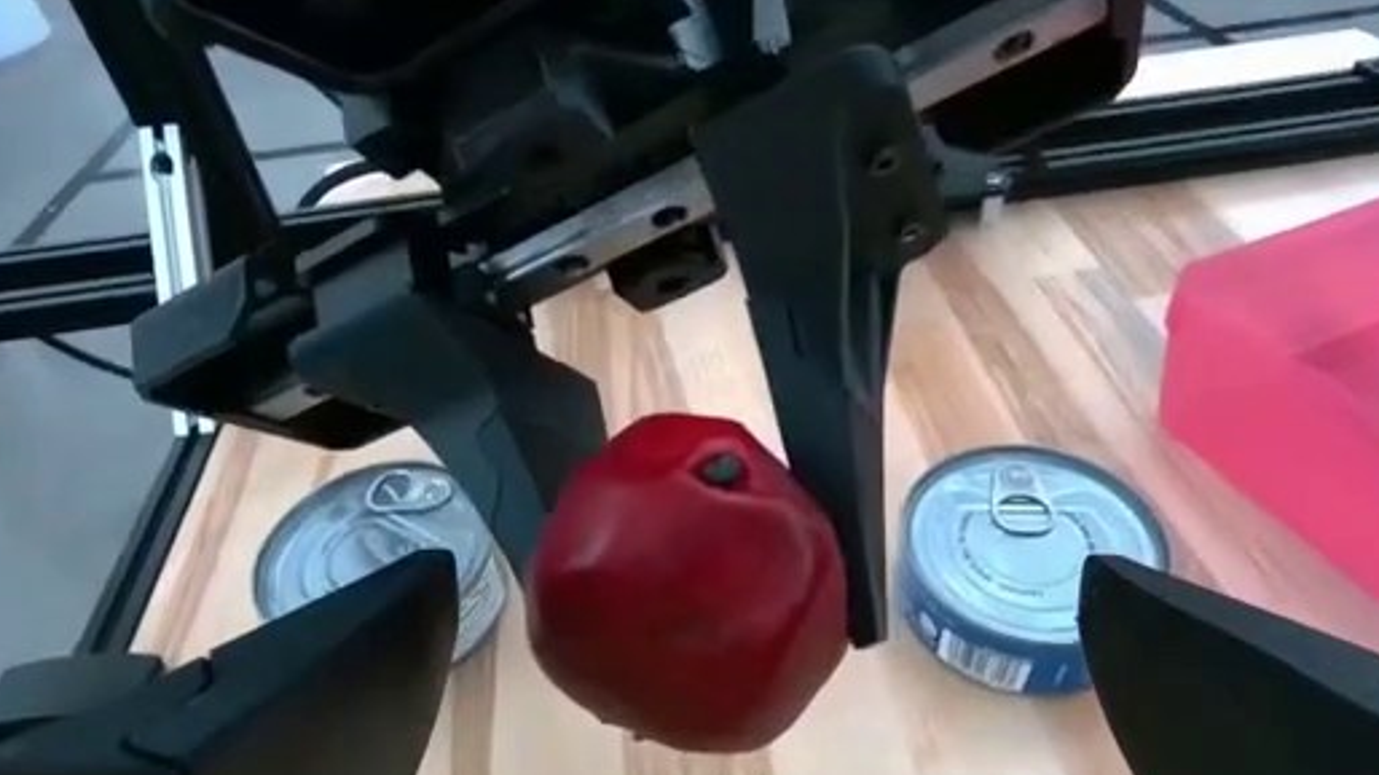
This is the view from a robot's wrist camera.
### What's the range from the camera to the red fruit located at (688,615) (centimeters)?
The camera is 10.1 cm from the red fruit located at (688,615).

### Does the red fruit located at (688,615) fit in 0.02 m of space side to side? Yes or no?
No

